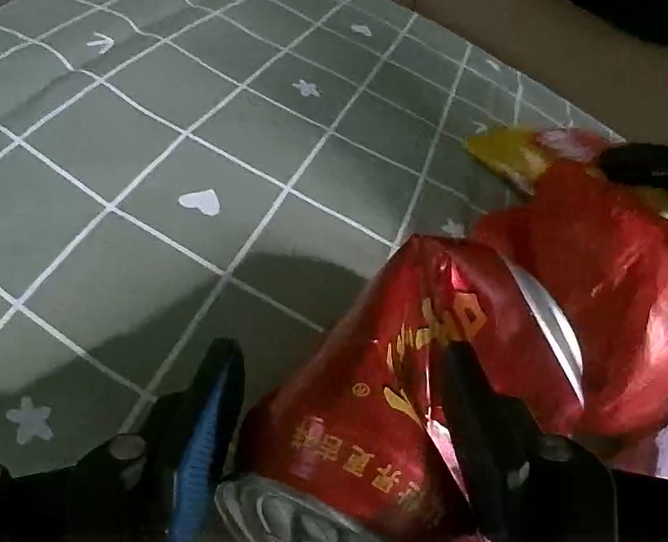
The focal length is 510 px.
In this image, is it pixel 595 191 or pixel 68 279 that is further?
pixel 595 191

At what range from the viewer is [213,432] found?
0.304 feet

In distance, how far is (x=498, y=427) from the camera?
8.5 cm

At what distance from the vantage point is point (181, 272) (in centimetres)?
15.5

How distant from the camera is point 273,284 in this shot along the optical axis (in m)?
0.166

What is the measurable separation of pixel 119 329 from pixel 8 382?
37mm

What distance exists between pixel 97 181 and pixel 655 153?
9.89 inches

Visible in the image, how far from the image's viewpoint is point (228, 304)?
0.155 meters

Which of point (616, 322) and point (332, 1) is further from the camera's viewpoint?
point (332, 1)

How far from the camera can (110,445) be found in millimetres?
79

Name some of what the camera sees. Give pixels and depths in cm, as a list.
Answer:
- dented red drink can [379, 441]: 9.2 cm
- crumpled red plastic bag [607, 294]: 15.4 cm
- grey-green tablecloth [26, 172]: 15.0 cm

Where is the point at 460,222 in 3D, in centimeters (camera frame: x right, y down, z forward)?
(5.6, -2.1, 21.8)

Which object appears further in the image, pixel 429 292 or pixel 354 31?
pixel 354 31

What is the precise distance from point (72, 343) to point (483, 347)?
0.361 feet

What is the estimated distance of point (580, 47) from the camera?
0.340m

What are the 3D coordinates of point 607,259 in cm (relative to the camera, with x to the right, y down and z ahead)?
(9.5, -0.2, 15.7)

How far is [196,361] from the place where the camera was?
0.141m

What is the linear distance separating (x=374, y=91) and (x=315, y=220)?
0.353 feet
